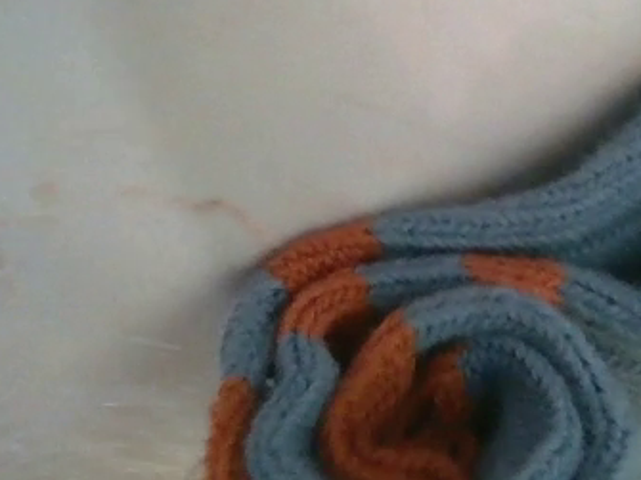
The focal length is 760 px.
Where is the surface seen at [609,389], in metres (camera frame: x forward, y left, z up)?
(0.065, -0.026, -0.013)

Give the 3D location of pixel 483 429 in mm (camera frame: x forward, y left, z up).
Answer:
(70, -15, -18)

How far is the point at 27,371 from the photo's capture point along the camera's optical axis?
0.228 feet

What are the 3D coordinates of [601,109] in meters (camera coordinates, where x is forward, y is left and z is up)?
(0.069, -0.027, 0.012)

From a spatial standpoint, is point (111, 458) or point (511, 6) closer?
point (511, 6)

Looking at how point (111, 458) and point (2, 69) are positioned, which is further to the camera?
point (111, 458)

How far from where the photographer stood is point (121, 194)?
0.200ft

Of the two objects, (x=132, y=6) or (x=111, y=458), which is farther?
(x=111, y=458)

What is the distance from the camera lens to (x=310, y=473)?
6.5 cm

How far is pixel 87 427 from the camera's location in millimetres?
76

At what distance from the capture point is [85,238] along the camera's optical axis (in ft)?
0.205

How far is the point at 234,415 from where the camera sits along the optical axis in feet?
0.222

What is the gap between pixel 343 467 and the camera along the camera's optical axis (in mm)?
66

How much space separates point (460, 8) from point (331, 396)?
0.035 meters

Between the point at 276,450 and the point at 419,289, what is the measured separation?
0.73 inches

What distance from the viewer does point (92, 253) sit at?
0.064 metres

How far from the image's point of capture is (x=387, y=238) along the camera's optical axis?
6.8 cm

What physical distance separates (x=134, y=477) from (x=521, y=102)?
55 mm

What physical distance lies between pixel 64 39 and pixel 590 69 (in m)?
0.044
